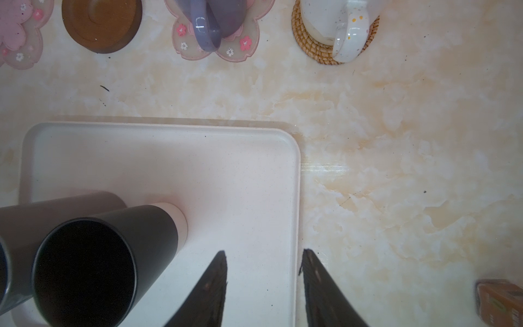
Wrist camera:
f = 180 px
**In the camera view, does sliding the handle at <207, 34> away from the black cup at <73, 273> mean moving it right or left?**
right

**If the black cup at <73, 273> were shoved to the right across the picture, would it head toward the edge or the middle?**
the middle

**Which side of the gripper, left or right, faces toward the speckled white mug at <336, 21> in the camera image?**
right

